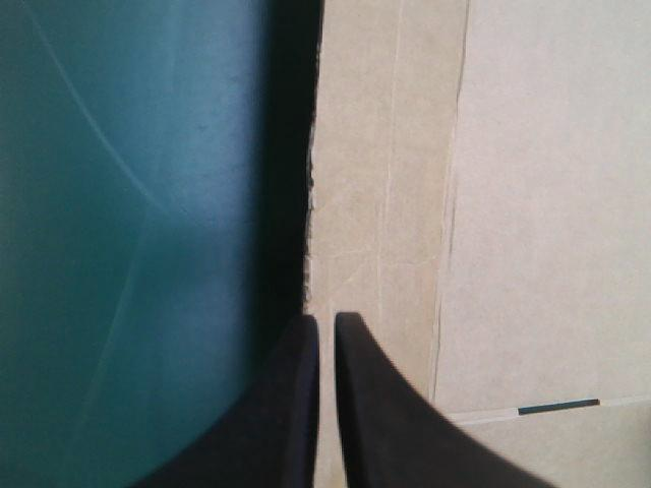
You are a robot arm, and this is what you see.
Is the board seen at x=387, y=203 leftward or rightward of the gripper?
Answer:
Right
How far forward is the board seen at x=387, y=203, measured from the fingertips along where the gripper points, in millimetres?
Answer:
117 millimetres
